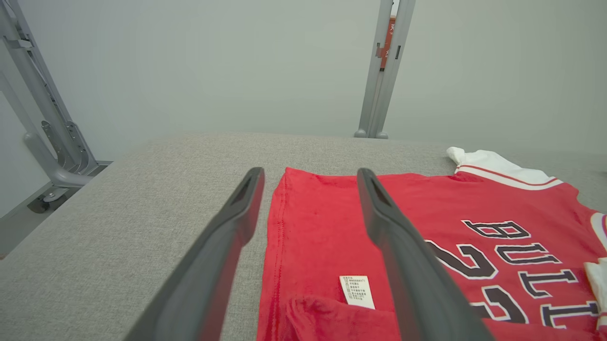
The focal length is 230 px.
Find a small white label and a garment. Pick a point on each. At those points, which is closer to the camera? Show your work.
Small white label: pixel (354, 283), depth: about 20.6 cm
Garment: pixel (502, 221), depth: about 26.6 cm
Comparison: 20.6 < 26.6
Closer: small white label
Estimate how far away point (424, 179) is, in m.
0.324
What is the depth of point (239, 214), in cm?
7.9
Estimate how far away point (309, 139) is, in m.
0.435
